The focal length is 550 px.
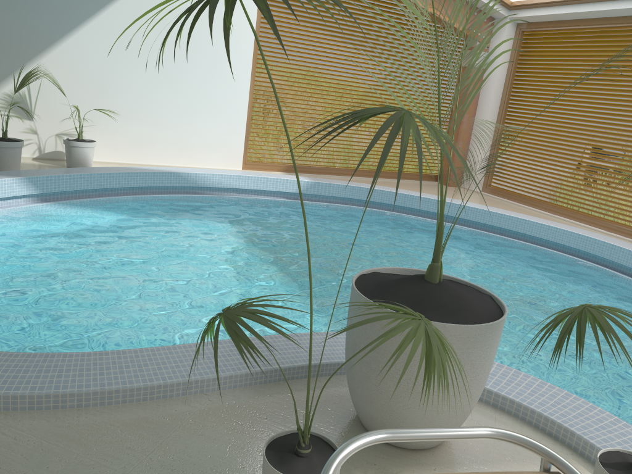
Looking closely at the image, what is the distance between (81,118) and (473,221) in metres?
5.85

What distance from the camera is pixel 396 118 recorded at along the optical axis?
1210mm

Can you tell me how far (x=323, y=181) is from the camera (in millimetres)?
8541

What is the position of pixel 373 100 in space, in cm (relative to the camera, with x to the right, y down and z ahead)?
(105, -250, 1006)

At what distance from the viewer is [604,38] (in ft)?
27.5

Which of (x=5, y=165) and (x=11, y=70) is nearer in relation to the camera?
(x=5, y=165)

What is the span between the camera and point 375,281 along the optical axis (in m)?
2.43

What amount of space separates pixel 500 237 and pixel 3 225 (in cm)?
624

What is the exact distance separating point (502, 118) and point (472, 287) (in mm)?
8144

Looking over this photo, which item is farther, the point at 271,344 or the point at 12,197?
the point at 12,197

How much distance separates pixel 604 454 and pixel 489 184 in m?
8.73

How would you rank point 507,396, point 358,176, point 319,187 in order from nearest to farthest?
1. point 507,396
2. point 319,187
3. point 358,176

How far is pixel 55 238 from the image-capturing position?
5.21m

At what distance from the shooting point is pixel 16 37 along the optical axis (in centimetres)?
708

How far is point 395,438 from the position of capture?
1.17 meters

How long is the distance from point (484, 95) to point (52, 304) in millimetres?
8421

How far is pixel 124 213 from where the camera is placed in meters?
6.43

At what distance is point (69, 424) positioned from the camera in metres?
2.19

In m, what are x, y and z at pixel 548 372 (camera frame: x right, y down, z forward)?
(1.63, 0.95, 3.82)

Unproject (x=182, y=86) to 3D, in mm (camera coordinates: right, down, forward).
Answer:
(-1984, -2231, 8125)

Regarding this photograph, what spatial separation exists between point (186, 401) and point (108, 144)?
6.33 meters

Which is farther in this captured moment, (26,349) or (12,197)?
(12,197)

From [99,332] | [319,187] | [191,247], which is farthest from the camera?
[319,187]
